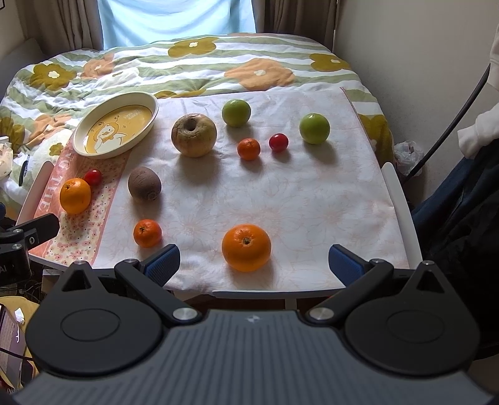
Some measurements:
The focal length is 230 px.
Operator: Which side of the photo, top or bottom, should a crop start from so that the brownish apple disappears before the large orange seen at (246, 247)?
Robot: Top.
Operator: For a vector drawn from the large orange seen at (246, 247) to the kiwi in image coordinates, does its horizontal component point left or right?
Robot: Left.
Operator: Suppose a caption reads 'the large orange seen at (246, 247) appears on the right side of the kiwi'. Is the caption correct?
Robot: Yes.
